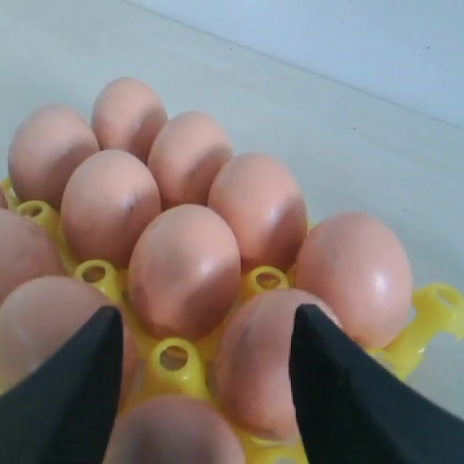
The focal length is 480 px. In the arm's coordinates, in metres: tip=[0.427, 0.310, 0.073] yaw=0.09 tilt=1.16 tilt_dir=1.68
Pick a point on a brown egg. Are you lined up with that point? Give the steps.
Brown egg: at (353, 263)
Where the gripper would land if lowered vertically: (210, 418)
Gap right in the image ≈ 0.050 m
Gap up in the image ≈ 0.043 m
Image right, in the arm's axes = (cos(yaw), sin(yaw)) = (cos(0.09), sin(0.09)) = (0.996, 0.090)
Image up, in the arm's axes = (-sin(yaw), cos(yaw)) = (-0.090, 0.996)
Move = gap right × image right + gap up × image up = 0.050 × (0.996, 0.090) + 0.043 × (-0.090, 0.996) = (0.046, 0.047) m
New position = tip + move = (0.427, 0.310) + (0.046, 0.047) = (0.473, 0.357) m
Distance to move = √(0.046² + 0.047²) = 0.066 m
Lined up (within 0.02 m)? 0.066 ≥ 0.02, so no
